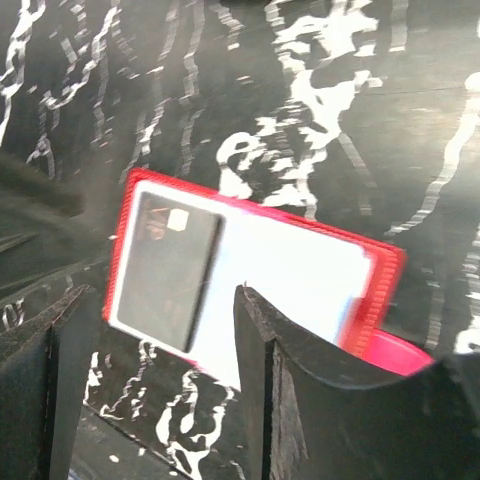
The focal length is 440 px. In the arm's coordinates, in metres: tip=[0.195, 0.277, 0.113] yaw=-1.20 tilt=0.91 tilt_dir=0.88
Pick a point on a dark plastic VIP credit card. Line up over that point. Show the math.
Dark plastic VIP credit card: pixel (177, 230)
Spot straight below the gripper: (262, 260)
Offset right in the image ≈ -0.049 m
Offset up in the image ≈ 0.014 m
Image right, in the arm's axes = (cos(yaw), sin(yaw)) = (cos(-1.20), sin(-1.20)) = (0.362, -0.932)
Image up, in the arm's axes = (-sin(yaw), cos(yaw)) = (0.932, 0.362)
Move = offset right * image right + offset up * image up = -0.049 * (0.362, -0.932) + 0.014 * (0.932, 0.362) = (-0.005, 0.051) m
Target = tip + move = (0.195, 0.277) + (-0.005, 0.051) = (0.190, 0.328) m
Distance to move = sqrt((-0.005)^2 + 0.051^2) = 0.051 m
Lined up before the move (within 0.02 m)? 0.051 >= 0.02, so no
